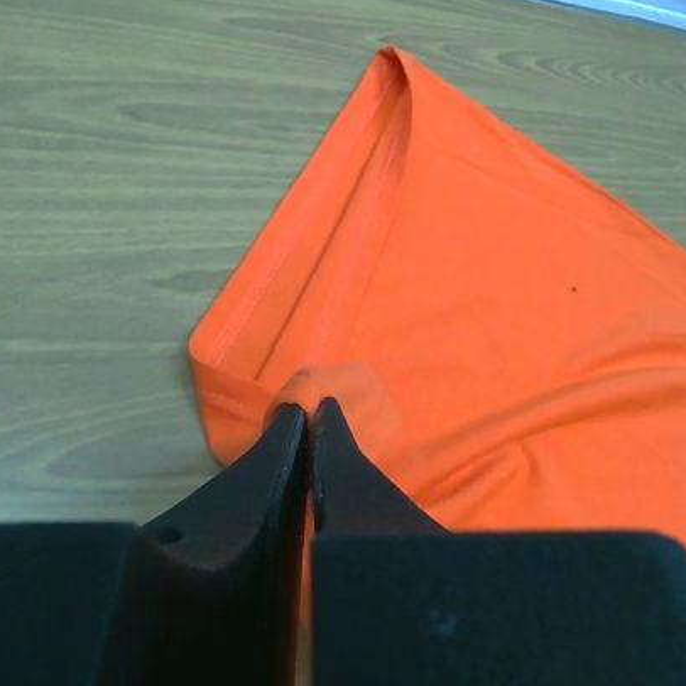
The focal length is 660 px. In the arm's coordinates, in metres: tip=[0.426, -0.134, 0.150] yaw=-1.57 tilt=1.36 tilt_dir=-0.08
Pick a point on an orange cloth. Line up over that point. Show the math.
Orange cloth: at (528, 353)
Going straight down, the gripper lands at: (198, 518)
Error right in the image ≈ 0.167 m
Error up in the image ≈ 0.097 m
Image right, in the arm's axes = (cos(yaw), sin(yaw)) = (cos(-1.57), sin(-1.57)) = (0.001, -1.000)
Image up, in the arm's axes = (-sin(yaw), cos(yaw)) = (1.000, 0.001)
Move = error right · image right + error up · image up = 0.167 · (0.001, -1.000) + 0.097 · (1.000, 0.001) = (0.097, -0.167) m
New position = tip + move = (0.426, -0.134) + (0.097, -0.167) = (0.523, -0.301) m
Distance to move = √(0.097² + (-0.167)²) = 0.193 m
Lined up already (within 0.02 m)? 0.193 ≥ 0.02, so no
